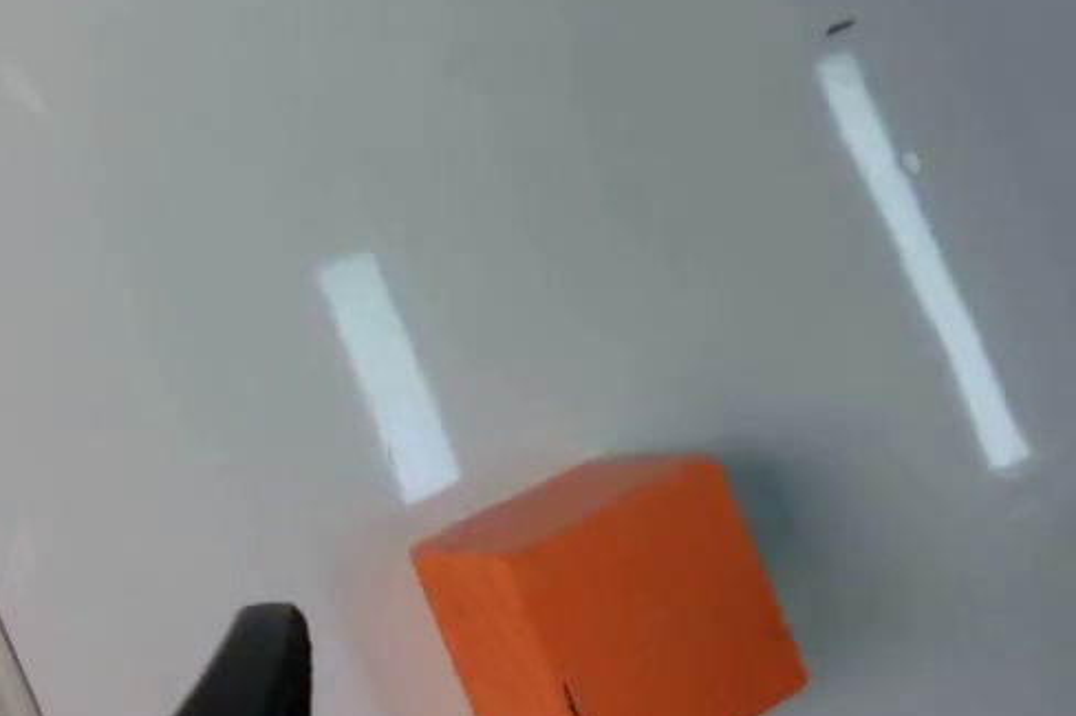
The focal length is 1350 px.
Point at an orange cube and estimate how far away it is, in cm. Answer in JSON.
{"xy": [607, 613], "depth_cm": 25.7}
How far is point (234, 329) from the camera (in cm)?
29.9
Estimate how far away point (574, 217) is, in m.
0.335
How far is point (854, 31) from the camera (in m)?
0.379
